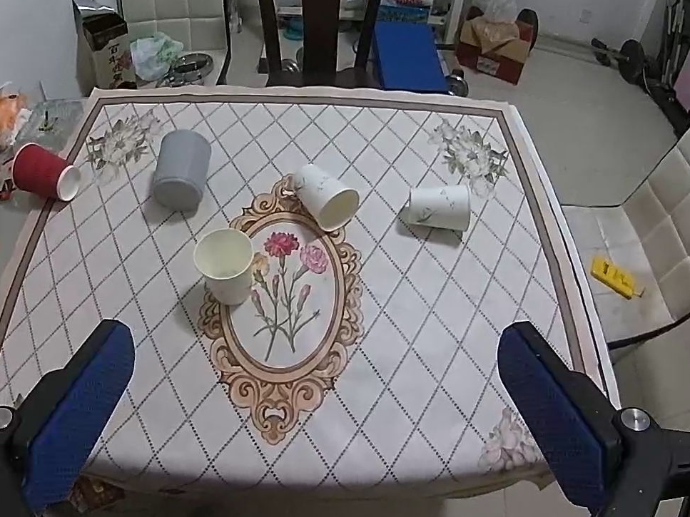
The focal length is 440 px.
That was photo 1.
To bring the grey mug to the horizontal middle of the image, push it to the right.
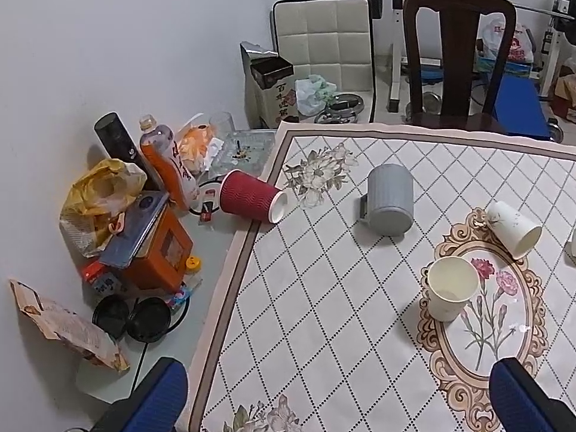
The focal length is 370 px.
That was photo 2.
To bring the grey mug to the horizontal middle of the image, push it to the left.
